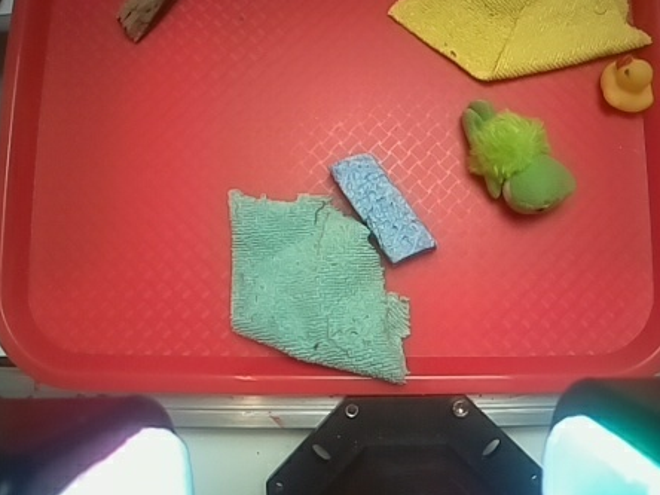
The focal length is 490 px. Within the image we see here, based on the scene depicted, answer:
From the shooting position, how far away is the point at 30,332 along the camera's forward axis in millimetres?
311

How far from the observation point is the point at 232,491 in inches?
11.95

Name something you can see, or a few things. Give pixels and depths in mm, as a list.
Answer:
- blue sponge (384, 207): 296 mm
- red tray (165, 133): 322 mm
- pale green cloth (311, 283): 293 mm
- rubber duck (625, 82): 294 mm
- green plush toy (515, 156): 281 mm

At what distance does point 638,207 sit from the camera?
0.302 meters

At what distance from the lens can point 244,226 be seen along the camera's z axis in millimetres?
303

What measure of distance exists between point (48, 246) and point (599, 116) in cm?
37.1

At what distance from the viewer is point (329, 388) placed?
290 mm

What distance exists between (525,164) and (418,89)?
0.281ft

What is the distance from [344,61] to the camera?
1.049ft

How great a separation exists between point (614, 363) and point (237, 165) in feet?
0.870

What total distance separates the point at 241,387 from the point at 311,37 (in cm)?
22.8

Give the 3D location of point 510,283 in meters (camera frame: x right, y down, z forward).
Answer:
(0.113, 0.022, 0.301)

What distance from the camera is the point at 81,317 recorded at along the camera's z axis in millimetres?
315

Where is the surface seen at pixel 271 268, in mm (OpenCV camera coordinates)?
(-36, 13, 299)

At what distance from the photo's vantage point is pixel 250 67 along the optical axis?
0.323m
